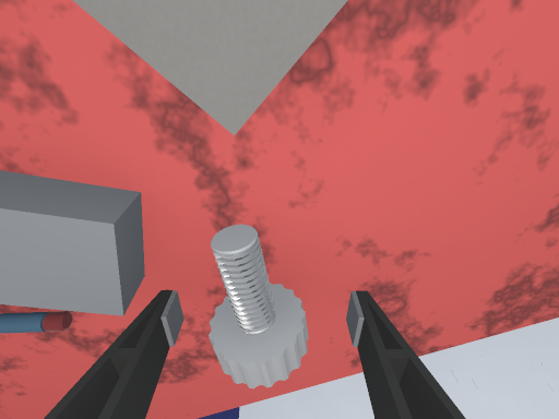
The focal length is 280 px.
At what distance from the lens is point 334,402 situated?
1.577 feet

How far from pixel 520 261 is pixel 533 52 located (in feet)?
0.293

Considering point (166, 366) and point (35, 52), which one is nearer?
point (35, 52)

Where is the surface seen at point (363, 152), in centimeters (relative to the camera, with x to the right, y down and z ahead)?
(2.9, -2.0, 9.7)

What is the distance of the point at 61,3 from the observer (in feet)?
0.240

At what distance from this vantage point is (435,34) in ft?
0.263

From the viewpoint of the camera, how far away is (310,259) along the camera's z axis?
0.121 metres

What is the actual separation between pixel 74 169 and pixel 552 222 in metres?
0.187

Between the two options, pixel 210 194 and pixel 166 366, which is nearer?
pixel 210 194

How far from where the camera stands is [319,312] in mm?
139

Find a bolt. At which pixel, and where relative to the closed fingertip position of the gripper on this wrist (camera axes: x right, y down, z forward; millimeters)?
(259, 325), offset (-1, 1, -19)

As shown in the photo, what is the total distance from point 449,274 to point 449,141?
0.216ft

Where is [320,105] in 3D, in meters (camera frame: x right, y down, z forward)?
(0.013, -0.033, 0.089)

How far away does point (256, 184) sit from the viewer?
0.335 ft

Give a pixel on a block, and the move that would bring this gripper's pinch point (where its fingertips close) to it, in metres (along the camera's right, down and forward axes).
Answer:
(69,244), offset (-0.059, -0.031, -0.035)

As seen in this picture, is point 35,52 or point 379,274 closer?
point 35,52

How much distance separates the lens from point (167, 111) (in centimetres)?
8.8

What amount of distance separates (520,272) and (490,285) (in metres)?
0.014

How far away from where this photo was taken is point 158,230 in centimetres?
11.0
